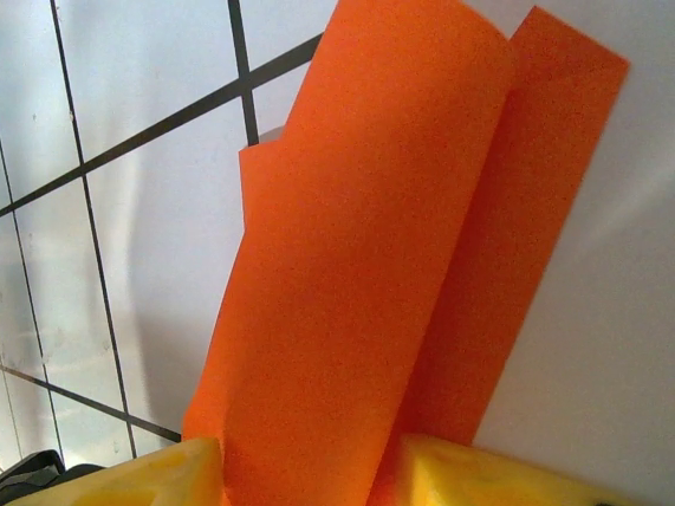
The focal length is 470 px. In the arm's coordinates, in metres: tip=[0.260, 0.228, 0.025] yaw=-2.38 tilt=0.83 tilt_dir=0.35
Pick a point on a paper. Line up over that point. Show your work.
Paper: at (391, 237)
Going straight down, the gripper lands at: (306, 461)
Error right in the image ≈ 0.018 m
Error up in the image ≈ 0.045 m
Image right, in the arm's axes = (cos(yaw), sin(yaw)) = (cos(-2.38), sin(-2.38)) = (-0.724, -0.690)
Image up, in the arm's axes = (-sin(yaw), cos(yaw)) = (0.690, -0.724)
Move = error right × image right + error up × image up = 0.018 × (-0.724, -0.690) + 0.045 × (0.690, -0.724) = (0.018, -0.045) m
Target = tip + move = (0.260, 0.228) + (0.018, -0.045) = (0.278, 0.183) m
Length of the move = √(0.018² + (-0.045)²) = 0.048 m
Lined up to begin with (within 0.02 m)? 0.048 ≥ 0.02, so no
